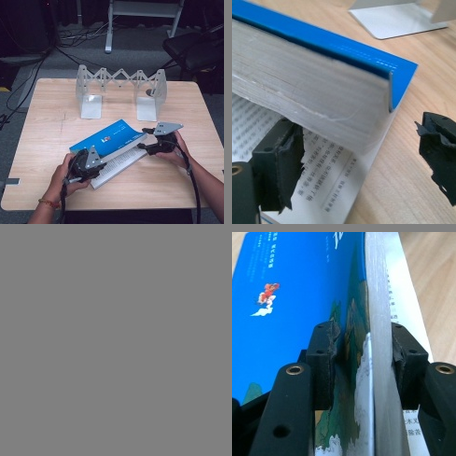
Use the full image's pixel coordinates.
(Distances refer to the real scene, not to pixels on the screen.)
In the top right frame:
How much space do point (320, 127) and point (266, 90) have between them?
0.131ft

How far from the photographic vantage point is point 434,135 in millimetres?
87

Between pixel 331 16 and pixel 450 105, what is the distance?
206 millimetres

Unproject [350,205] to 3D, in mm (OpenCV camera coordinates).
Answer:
(5, 62, 133)

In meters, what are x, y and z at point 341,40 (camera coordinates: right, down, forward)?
(-0.002, -0.070, 0.199)

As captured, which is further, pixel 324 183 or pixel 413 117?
pixel 413 117

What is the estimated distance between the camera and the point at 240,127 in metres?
0.16

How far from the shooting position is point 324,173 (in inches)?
5.73

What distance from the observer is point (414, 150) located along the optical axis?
16.5cm

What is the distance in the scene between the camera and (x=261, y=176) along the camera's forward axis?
6.7cm

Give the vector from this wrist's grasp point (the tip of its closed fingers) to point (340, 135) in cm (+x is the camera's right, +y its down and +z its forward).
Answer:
(-1.1, 0.6, -0.6)

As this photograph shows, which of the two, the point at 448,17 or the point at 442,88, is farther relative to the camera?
the point at 448,17

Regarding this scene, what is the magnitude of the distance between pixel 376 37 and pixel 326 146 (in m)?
0.17

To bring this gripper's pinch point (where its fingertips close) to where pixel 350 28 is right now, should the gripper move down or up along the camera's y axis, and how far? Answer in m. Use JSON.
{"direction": "up", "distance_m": 0.121}

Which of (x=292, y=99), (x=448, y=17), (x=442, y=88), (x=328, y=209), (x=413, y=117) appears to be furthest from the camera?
(x=448, y=17)

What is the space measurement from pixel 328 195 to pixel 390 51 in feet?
0.62

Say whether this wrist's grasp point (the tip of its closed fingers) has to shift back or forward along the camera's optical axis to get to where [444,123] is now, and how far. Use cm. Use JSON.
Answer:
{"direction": "back", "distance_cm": 2.5}

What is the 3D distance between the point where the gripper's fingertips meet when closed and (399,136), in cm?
7.2

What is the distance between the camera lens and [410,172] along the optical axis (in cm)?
15.2

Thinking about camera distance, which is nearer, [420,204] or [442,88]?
[420,204]

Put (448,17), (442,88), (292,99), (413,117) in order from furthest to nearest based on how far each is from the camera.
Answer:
(448,17) > (442,88) > (413,117) > (292,99)

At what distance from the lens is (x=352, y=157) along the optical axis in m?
0.15

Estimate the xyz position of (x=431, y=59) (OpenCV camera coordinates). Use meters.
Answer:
(0.109, -0.066, 0.251)

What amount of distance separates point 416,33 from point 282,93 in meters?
0.25

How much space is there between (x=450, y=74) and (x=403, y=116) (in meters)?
0.10

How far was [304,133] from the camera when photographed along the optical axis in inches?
6.47

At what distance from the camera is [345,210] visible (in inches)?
5.15
